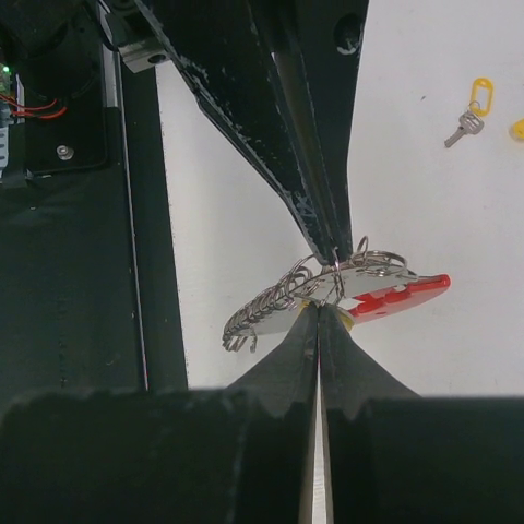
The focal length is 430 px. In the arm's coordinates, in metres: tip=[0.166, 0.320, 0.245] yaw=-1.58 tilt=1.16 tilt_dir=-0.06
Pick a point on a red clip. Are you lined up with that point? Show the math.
Red clip: pixel (424, 294)
Spot straight below the gripper: (291, 359)
Offset right in the image ≈ 0.060 m
Offset up in the image ≈ 0.022 m
Image right, in the arm's axes = (cos(yaw), sin(yaw)) = (cos(-1.58), sin(-1.58)) = (-0.009, -1.000)
Image up, in the arm's axes = (-sin(yaw), cos(yaw)) = (1.000, -0.009)
Move = offset right × image right + offset up × image up = 0.060 × (-0.009, -1.000) + 0.022 × (1.000, -0.009) = (0.021, -0.060) m
Target = tip + move = (0.166, 0.320) + (0.021, -0.060) = (0.187, 0.260) m
Distance to move = √(0.021² + (-0.060)²) = 0.064 m
Lined up (within 0.02 m)? 0.064 ≥ 0.02, so no
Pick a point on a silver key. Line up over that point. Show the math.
Silver key: pixel (469, 122)
Spot straight below the gripper: (291, 359)
Offset right in the image ≈ 0.184 m
Offset up in the image ≈ 0.245 m
Image right, in the arm's axes = (cos(yaw), sin(yaw)) = (cos(-1.58), sin(-1.58)) = (-0.009, -1.000)
Image up, in the arm's axes = (-sin(yaw), cos(yaw)) = (1.000, -0.009)
Move = offset right × image right + offset up × image up = 0.184 × (-0.009, -1.000) + 0.245 × (1.000, -0.009) = (0.243, -0.186) m
Target = tip + move = (0.166, 0.320) + (0.243, -0.186) = (0.409, 0.134) m
Distance to move = √(0.243² + (-0.186)²) = 0.306 m
Lined up before moving (within 0.02 m)? 0.306 ≥ 0.02, so no
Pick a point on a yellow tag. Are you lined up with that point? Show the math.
Yellow tag: pixel (481, 90)
Spot straight below the gripper: (291, 359)
Offset right in the image ≈ 0.202 m
Offset up in the image ≈ 0.287 m
Image right, in the arm's axes = (cos(yaw), sin(yaw)) = (cos(-1.58), sin(-1.58)) = (-0.009, -1.000)
Image up, in the arm's axes = (-sin(yaw), cos(yaw)) = (1.000, -0.009)
Move = offset right × image right + offset up × image up = 0.202 × (-0.009, -1.000) + 0.287 × (1.000, -0.009) = (0.285, -0.205) m
Target = tip + move = (0.166, 0.320) + (0.285, -0.205) = (0.451, 0.115) m
Distance to move = √(0.285² + (-0.205)²) = 0.351 m
Lined up (within 0.02 m)? 0.351 ≥ 0.02, so no
